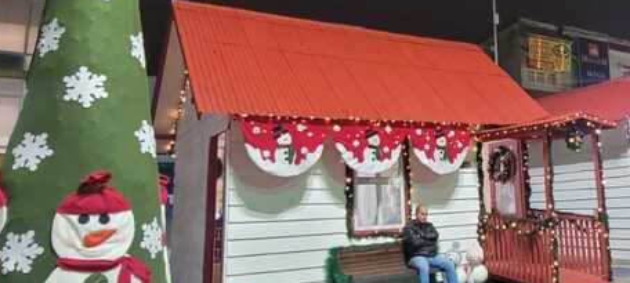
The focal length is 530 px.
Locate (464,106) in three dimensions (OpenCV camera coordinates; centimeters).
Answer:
(285, -64, 959)

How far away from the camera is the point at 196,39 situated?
925cm

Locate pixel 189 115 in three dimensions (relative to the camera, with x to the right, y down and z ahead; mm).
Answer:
(-2076, -511, 10608)

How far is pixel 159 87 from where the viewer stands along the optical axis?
11.4 metres

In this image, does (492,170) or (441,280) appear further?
(492,170)

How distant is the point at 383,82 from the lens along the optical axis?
966 centimetres

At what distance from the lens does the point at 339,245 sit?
8.62m

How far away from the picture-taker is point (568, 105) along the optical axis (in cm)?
1290

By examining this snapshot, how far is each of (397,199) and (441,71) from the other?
315 cm

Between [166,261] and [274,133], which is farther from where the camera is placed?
[274,133]

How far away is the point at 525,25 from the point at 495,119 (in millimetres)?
27396

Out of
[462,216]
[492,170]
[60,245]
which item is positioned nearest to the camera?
[60,245]

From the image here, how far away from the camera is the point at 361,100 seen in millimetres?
8881

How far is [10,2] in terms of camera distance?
873 inches

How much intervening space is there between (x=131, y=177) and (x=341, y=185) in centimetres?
406

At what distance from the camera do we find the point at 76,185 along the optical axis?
5.11 metres

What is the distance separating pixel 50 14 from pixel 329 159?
440 centimetres

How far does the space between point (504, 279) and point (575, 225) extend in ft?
5.59

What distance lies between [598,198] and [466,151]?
2538 mm

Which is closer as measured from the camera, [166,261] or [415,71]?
[166,261]

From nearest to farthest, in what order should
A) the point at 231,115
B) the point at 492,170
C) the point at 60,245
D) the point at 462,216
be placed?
the point at 60,245 < the point at 231,115 < the point at 462,216 < the point at 492,170

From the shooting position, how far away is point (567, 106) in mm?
12852

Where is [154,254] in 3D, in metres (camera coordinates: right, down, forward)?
(-1.30, 0.98, 5.32)
